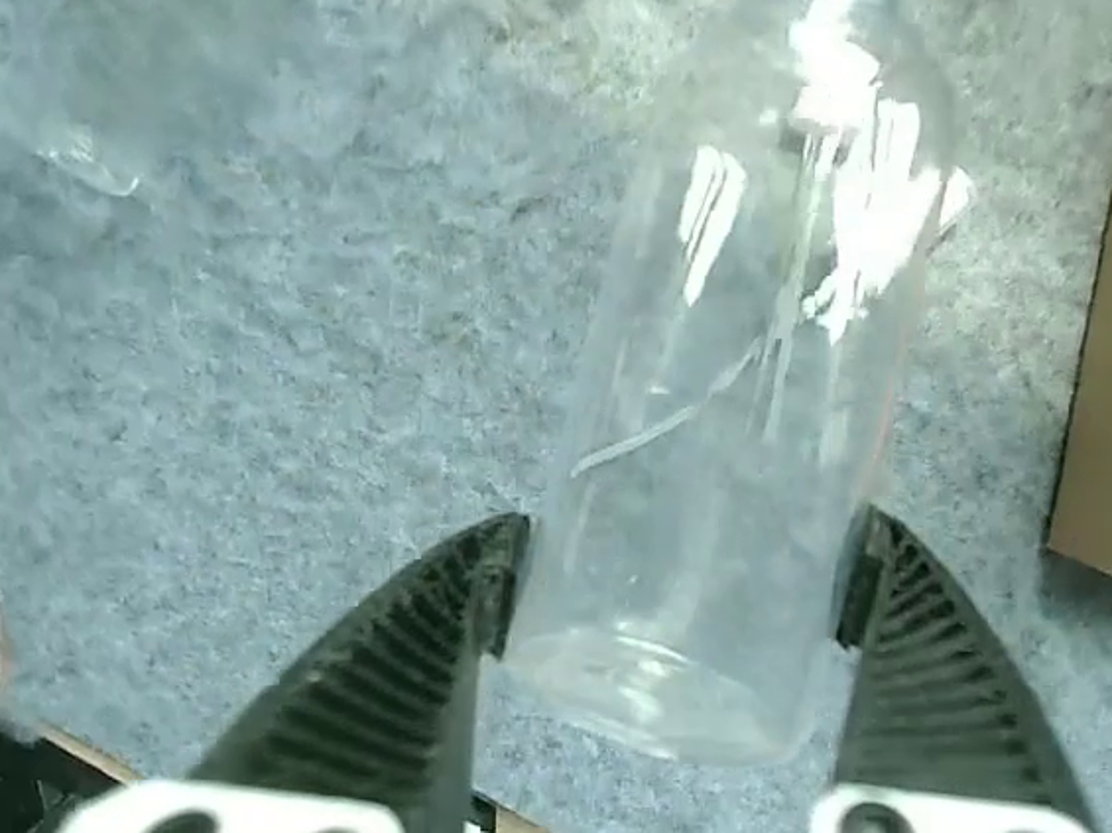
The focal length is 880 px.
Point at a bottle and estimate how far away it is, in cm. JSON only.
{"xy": [144, 65], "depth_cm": 26.3}
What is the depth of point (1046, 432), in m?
0.278
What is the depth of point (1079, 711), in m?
0.280
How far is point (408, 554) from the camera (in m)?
0.268
